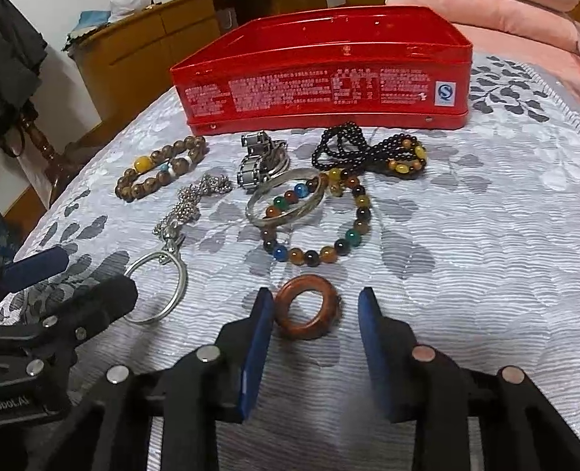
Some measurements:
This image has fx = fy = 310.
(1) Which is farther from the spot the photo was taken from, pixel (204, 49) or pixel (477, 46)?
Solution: Pixel (477, 46) is deeper.
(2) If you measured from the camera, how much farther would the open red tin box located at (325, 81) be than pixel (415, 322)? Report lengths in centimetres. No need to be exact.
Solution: Roughly 8 centimetres farther from the camera.
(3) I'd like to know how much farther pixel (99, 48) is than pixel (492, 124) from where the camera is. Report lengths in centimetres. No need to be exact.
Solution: It's 86 centimetres deeper.
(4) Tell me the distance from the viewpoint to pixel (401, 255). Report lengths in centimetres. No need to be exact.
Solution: I'd say 14 centimetres.
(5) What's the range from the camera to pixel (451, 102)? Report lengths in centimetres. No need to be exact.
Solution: About 18 centimetres.
